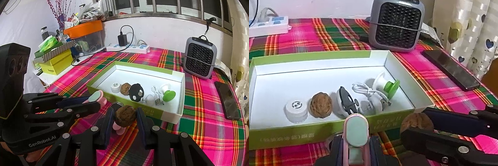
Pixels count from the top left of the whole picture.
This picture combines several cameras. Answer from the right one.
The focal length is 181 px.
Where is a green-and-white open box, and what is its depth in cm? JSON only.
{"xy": [284, 141], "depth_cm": 17.5}
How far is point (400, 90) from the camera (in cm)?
29.2
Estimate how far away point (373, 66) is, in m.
0.331
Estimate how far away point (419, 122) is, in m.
0.135
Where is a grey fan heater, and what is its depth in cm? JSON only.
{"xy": [396, 24], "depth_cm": 36.0}
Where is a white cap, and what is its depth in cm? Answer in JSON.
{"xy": [296, 111], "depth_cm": 20.0}
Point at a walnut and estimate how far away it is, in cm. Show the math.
Position in the image: (321, 105)
Opposite edges: (308, 105), (332, 105)
Apparent span = 332 − 308 = 24 px
True span ≈ 2.9 cm
Depth = focal length × true span ÷ apparent span = 181 × 2.9 ÷ 24 = 21.9 cm
